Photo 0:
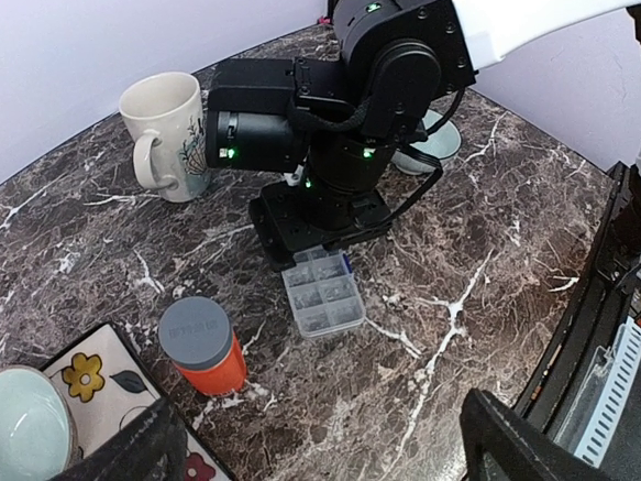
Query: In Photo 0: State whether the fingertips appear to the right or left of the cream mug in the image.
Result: right
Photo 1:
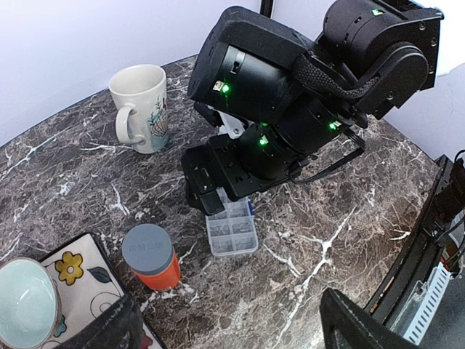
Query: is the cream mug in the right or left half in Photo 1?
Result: left
